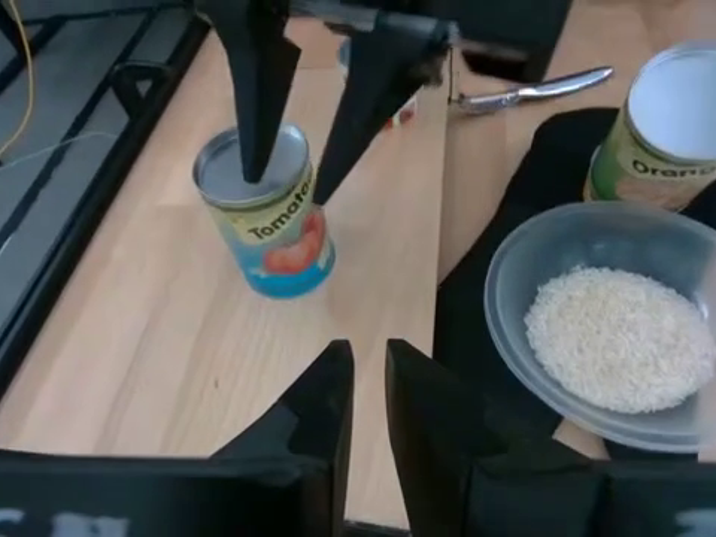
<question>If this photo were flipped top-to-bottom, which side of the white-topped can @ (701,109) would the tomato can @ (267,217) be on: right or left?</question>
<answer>left</answer>
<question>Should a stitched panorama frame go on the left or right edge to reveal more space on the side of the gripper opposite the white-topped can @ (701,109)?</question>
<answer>left</answer>
